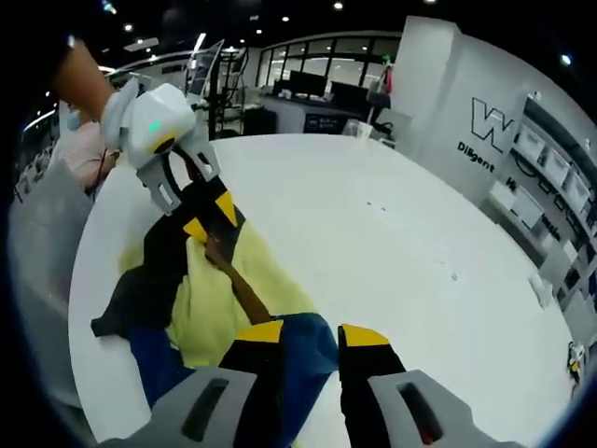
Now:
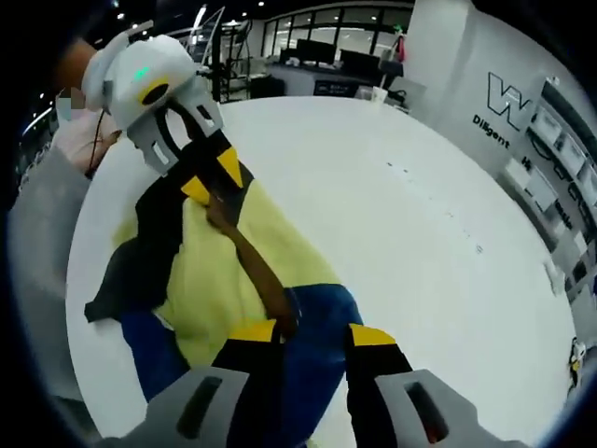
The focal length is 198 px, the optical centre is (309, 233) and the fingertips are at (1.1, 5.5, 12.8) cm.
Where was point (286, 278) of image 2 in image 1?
[273, 308]
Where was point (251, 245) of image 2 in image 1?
[244, 279]
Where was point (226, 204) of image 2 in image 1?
[221, 243]
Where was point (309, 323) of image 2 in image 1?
[293, 344]
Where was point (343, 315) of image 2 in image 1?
[321, 339]
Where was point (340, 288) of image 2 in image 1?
[319, 317]
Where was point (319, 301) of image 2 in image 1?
[301, 326]
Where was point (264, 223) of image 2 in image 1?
[255, 260]
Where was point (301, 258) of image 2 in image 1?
[286, 290]
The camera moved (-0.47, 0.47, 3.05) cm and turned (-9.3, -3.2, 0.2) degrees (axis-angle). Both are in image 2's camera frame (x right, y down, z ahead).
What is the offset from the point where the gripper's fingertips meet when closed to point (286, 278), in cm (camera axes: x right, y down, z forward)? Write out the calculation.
In image 1: (273, 308)
Lens distortion: small
With the camera's turn undone = (273, 308) rotated by (9.3, 3.2, -0.2) degrees = (286, 273)
Shift in y = 273 - 278 = -5 px, too small to triangulate
Depth by eye ≈ 16.6 cm
Right of the camera = (x - centre x) · depth / focal length = (286 - 309) · 16.6 / 198 = -1.9 cm
Down from the camera = (y - centre y) · depth / focal length = (278 - 233) · 16.6 / 198 = 3.8 cm
From the fingertips = (right, down, depth) - fingertips = (-1.9, 3.8, 16.6) - (1.1, 5.5, 12.8) = (-3.0, -1.7, 3.8) cm
Between the fingers? no
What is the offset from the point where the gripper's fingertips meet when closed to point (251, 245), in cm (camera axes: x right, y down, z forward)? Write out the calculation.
In image 1: (244, 279)
Lens distortion: small
With the camera's turn undone = (244, 279) rotated by (9.3, 3.2, -0.2) degrees = (258, 246)
Shift in x = 258 - 251 = 7 px, too small to triangulate
Depth by eye ≈ 17.8 cm
Right of the camera ≈ -5.4 cm
Down from the camera ≈ 1.0 cm
From the fingertips = (right, down, depth) - fingertips = (-5.4, 1.0, 17.8) - (1.1, 5.5, 12.8) = (-6.5, -4.5, 5.0) cm
Between the fingers? no
